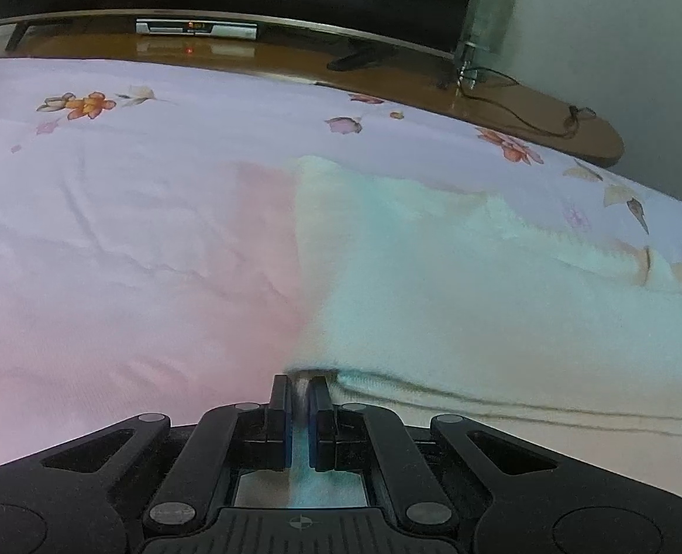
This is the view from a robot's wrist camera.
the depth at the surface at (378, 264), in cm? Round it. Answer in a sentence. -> The surface at (378, 264) lies at roughly 20 centimeters from the camera.
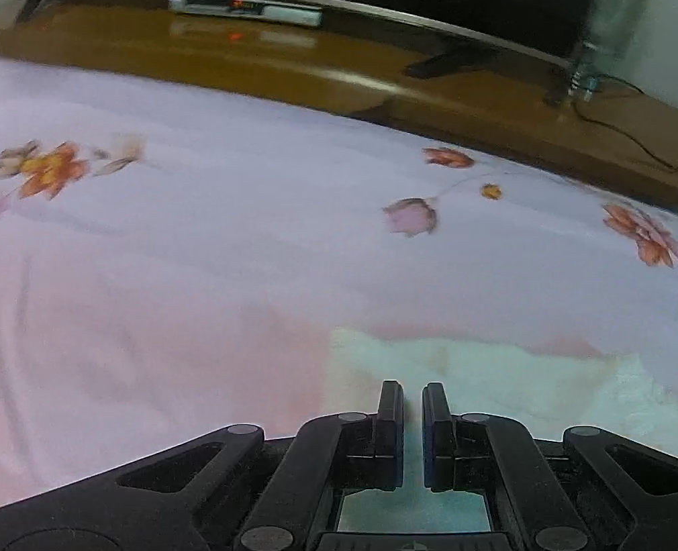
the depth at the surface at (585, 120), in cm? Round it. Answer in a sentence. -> The surface at (585, 120) lies at roughly 65 centimeters from the camera.
